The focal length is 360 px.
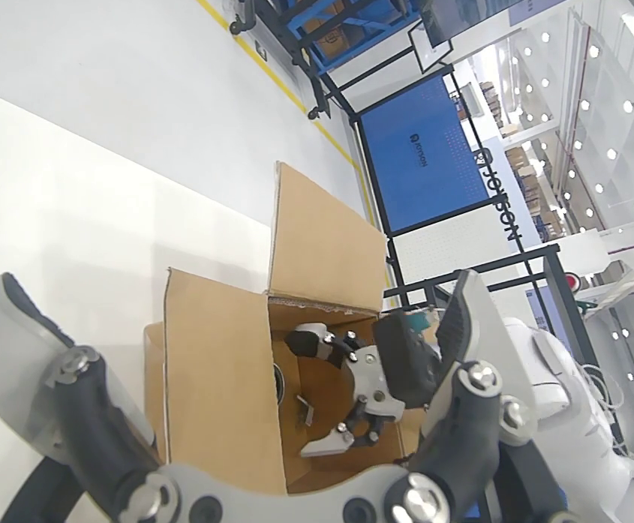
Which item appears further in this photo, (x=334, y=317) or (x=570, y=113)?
(x=570, y=113)

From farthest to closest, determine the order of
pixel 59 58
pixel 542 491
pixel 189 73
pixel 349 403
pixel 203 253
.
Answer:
pixel 189 73 > pixel 59 58 > pixel 349 403 > pixel 203 253 > pixel 542 491

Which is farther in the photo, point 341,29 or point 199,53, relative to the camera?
point 341,29

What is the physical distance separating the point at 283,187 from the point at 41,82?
3.603 feet

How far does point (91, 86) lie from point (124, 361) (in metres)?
1.172

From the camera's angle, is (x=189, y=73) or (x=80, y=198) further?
(x=189, y=73)

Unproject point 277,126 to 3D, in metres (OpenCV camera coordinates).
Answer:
(-0.249, -0.864, 2.281)

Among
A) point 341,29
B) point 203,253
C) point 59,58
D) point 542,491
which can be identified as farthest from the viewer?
point 341,29

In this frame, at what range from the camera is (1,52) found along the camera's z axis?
2.825 feet

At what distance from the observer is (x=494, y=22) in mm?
3167

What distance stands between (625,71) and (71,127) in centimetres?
531.8

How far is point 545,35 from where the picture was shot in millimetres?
4301

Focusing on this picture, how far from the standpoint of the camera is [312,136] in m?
2.767

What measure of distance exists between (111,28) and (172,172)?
1.894 feet

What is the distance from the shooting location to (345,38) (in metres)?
2.998

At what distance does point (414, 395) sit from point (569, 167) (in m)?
6.124

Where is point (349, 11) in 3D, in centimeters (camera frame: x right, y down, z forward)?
(23.0, -175.5, 249.6)

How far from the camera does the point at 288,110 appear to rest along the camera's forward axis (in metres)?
2.493

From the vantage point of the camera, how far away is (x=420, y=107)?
11.742ft

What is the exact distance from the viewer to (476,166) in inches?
129.12

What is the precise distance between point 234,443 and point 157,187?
337mm

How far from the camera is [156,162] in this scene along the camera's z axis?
1.292m

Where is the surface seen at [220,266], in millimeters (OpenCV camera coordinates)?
(-136, 6, 502)
